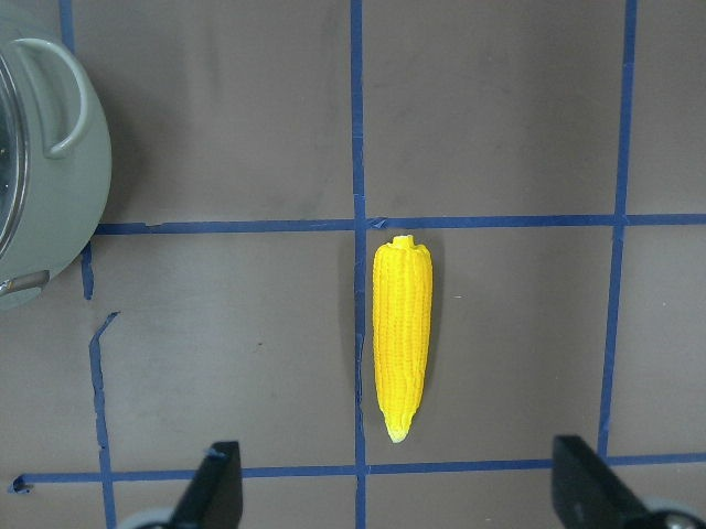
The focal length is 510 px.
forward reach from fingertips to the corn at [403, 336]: 27 cm
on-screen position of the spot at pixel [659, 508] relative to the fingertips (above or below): below
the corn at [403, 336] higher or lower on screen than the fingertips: higher
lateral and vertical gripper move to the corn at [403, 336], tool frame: right: 3 cm, then down: 3 cm
